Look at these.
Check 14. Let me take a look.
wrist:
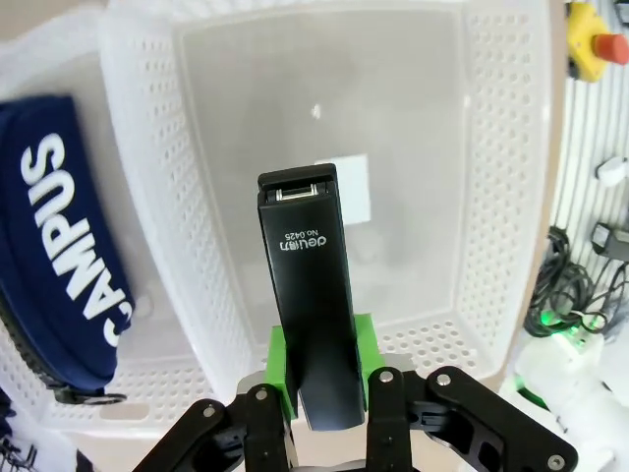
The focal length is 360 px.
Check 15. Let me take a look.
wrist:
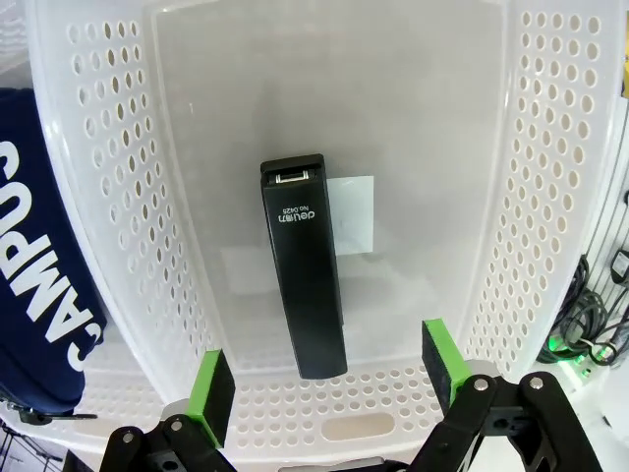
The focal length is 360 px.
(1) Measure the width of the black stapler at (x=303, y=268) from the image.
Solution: Maybe 28 millimeters.
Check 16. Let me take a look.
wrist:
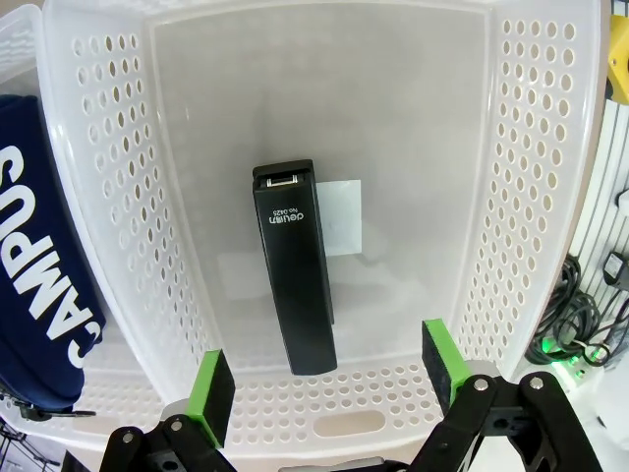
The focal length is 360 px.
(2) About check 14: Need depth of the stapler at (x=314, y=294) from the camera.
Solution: It's roughly 124 millimeters from the lens.
